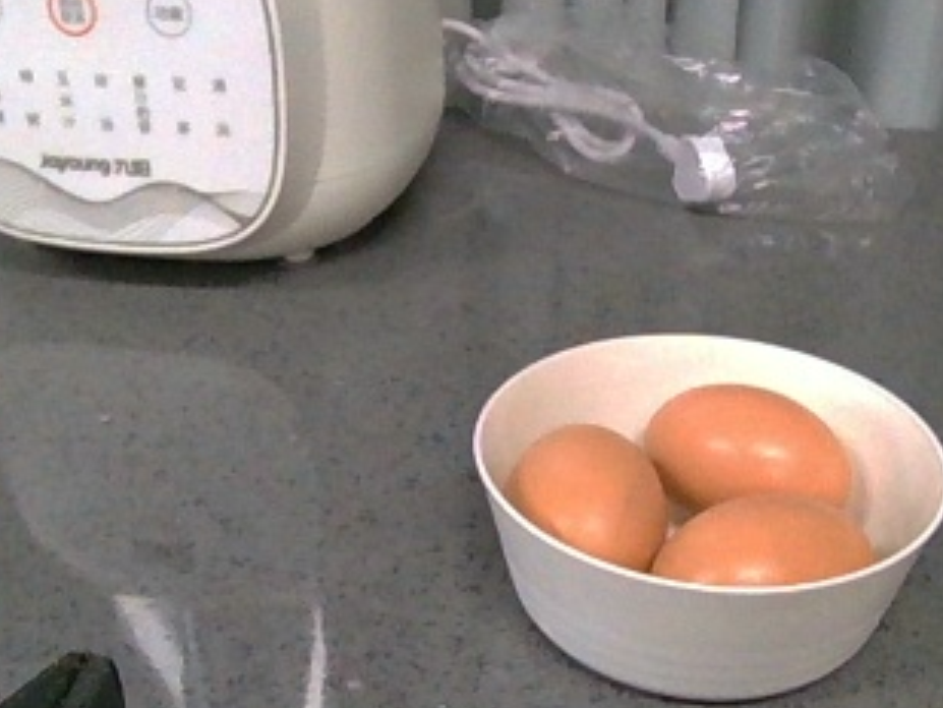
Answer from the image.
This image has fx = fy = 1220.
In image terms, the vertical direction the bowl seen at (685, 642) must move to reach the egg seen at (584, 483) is up.
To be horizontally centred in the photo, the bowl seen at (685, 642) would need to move left.
